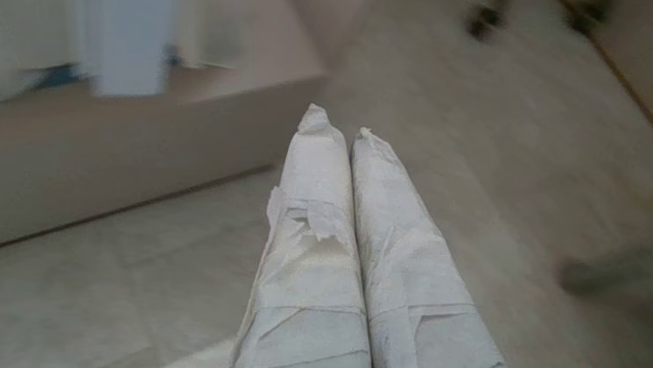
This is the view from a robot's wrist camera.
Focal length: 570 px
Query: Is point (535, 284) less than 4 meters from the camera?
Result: yes
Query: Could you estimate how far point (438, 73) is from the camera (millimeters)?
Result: 1822 millimeters
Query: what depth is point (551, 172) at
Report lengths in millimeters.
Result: 1803 millimeters
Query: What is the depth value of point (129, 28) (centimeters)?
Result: 30.3 centimeters
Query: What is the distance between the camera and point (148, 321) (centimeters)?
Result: 120.4 centimeters
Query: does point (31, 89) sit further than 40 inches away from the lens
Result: no
